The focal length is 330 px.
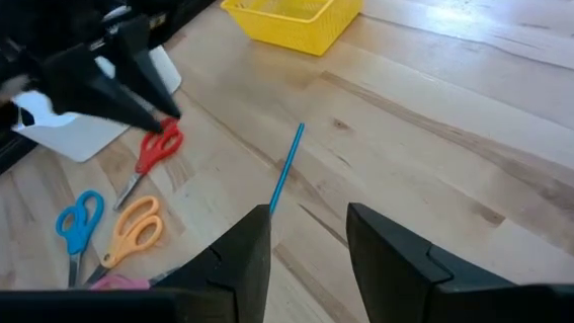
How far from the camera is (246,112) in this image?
37.3cm

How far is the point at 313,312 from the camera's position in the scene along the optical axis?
0.232 metres

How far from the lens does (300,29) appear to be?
0.355 meters

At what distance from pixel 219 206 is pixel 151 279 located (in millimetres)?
88

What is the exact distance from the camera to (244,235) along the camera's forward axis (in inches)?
3.22

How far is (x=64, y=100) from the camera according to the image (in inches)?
9.01

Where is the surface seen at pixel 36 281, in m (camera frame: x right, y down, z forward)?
(-0.261, 0.126, 0.336)

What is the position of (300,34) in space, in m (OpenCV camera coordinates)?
(0.014, -0.139, 0.363)

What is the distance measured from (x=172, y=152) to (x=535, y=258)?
342 millimetres

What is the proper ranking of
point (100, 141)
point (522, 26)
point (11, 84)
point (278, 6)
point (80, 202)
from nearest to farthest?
point (11, 84) < point (522, 26) < point (80, 202) < point (100, 141) < point (278, 6)

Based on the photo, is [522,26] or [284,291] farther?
[522,26]

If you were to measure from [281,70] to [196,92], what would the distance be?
11.7 centimetres

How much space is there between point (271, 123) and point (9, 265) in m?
0.337

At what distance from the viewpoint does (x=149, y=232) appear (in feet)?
1.055

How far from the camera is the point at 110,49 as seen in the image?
0.253 metres

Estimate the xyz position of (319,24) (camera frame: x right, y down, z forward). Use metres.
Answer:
(0.034, -0.142, 0.343)

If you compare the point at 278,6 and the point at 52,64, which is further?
the point at 278,6

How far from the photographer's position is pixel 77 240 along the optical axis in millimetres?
340

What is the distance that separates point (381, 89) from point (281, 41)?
147 mm

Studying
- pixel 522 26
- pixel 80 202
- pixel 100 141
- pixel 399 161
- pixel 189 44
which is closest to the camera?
pixel 399 161

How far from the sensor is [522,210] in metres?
0.224

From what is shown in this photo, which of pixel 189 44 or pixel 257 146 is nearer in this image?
pixel 257 146

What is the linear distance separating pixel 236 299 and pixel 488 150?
258mm
